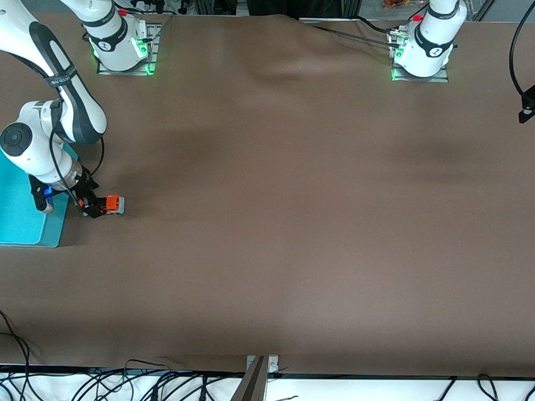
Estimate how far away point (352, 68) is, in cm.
125.3
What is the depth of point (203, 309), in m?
1.00
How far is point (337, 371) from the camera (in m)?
0.96
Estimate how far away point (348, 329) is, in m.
0.99
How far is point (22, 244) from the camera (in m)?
1.06
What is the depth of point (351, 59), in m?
1.25
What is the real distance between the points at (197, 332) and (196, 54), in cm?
91.7
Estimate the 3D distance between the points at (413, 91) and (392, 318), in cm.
74.0
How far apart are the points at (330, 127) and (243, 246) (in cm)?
47.9
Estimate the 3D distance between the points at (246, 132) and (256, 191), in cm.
20.5
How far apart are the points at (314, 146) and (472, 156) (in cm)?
50.2
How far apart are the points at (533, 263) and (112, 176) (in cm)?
127.9
